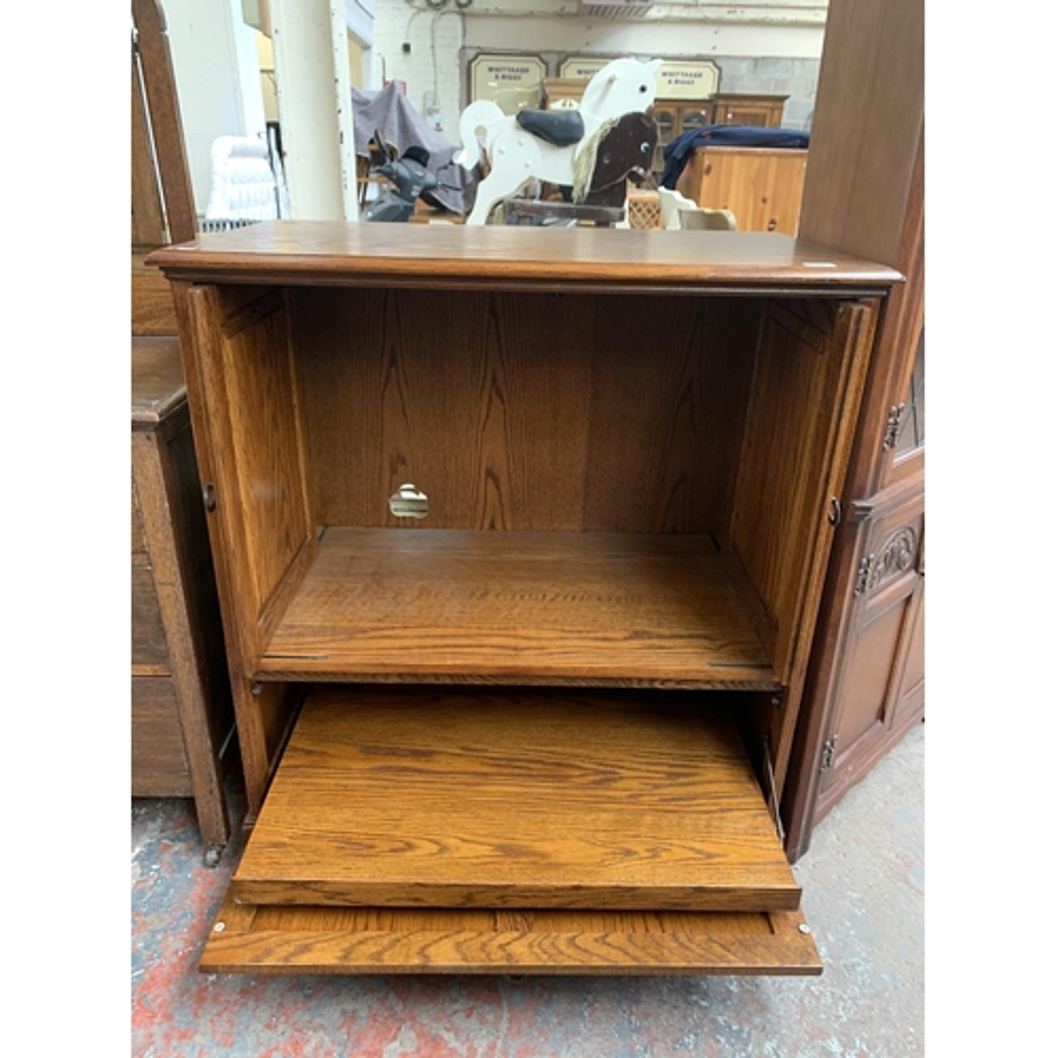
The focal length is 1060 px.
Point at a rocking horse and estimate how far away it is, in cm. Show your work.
Position in the image: (553, 136)
Edges: (464, 168), (659, 64)
Apparent span = √((659 − 464)² + (168 − 64)²) = 221 px
Actual span ≈ 76.0 cm
Distance from the camera = focal length × actual span / apparent span = 1060 × 76.0 / 221 = 364.5 cm
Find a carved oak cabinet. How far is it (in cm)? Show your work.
Position in the image: (519, 585)
Edges: (506, 972), (532, 229)
Apparent span = √((532 − 506)² + (972 − 229)²) = 743 px
Actual span ≈ 114.1 cm
Distance from the camera = focal length × actual span / apparent span = 1060 × 114.1 / 743 = 162.8 cm
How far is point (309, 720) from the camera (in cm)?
172.0
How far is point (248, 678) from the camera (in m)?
1.53
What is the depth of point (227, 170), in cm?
292.7
